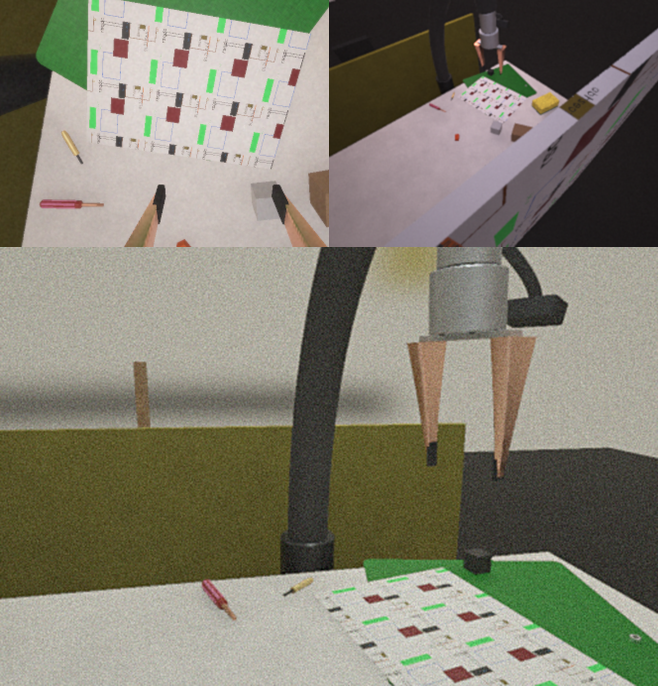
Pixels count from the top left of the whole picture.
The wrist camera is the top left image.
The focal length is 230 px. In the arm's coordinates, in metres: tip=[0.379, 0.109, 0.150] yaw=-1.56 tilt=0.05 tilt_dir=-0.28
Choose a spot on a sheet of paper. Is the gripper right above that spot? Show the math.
Sheet of paper: at (188, 82)
Where the gripper would land: (208, 111)
Offset right in the image ≈ -0.030 m
Offset up in the image ≈ 0.042 m
Image right, in the arm's axes = (cos(yaw), sin(yaw)) = (cos(-1.56), sin(-1.56)) = (0.011, -1.000)
Image up, in the arm's axes = (-sin(yaw), cos(yaw)) = (1.000, 0.011)
Move = offset right · image right + offset up · image up = -0.030 · (0.011, -1.000) + 0.042 · (1.000, 0.011) = (0.042, 0.030) m
New position = tip + move = (0.379, 0.109) + (0.042, 0.030) = (0.421, 0.139) m
Distance to move = √(0.042² + 0.030²) = 0.052 m
Lined up (within 0.02 m)? 0.052 ≥ 0.02, so no
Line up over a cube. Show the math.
Cube: at (264, 200)
Where the gripper would land: (208, 111)
Offset right in the image ≈ 0.082 m
Offset up in the image ≈ -0.130 m
Image right, in the arm's axes = (cos(yaw), sin(yaw)) = (cos(-1.56), sin(-1.56)) = (0.011, -1.000)
Image up, in the arm's axes = (-sin(yaw), cos(yaw)) = (1.000, 0.011)
Move = offset right · image right + offset up · image up = 0.082 · (0.011, -1.000) + (-0.130) · (1.000, 0.011) = (-0.129, -0.083) m
New position = tip + move = (0.379, 0.109) + (-0.129, -0.083) = (0.250, 0.026) m
Distance to move = √((-0.129)² + (-0.083)²) = 0.153 m
Lined up before the move (within 0.02 m)? 0.153 ≥ 0.02, so no
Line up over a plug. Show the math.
Plug: at (71, 145)
Where the gripper would land: (208, 111)
Offset right in the image ≈ -0.213 m
Offset up in the image ≈ -0.051 m
Image right, in the arm's axes = (cos(yaw), sin(yaw)) = (cos(-1.56), sin(-1.56)) = (0.011, -1.000)
Image up, in the arm's axes = (-sin(yaw), cos(yaw)) = (1.000, 0.011)
Move = offset right · image right + offset up · image up = -0.213 · (0.011, -1.000) + (-0.051) · (1.000, 0.011) = (-0.053, 0.212) m
New position = tip + move = (0.379, 0.109) + (-0.053, 0.212) = (0.326, 0.321) m
Distance to move = √((-0.053)² + 0.212²) = 0.219 m
Lined up before the move (within 0.02 m)? 0.219 ≥ 0.02, so no
